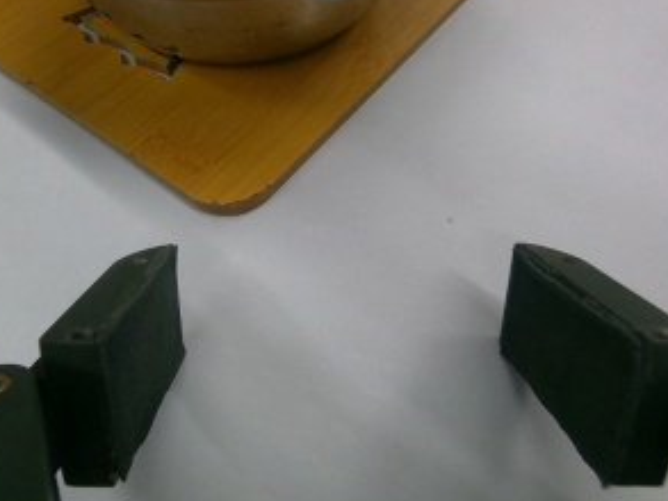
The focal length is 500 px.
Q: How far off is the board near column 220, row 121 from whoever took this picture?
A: Close to 13.0 centimeters.
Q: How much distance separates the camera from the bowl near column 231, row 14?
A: The camera is 11.8 centimeters from the bowl near column 231, row 14.
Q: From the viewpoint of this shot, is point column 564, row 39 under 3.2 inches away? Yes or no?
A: no
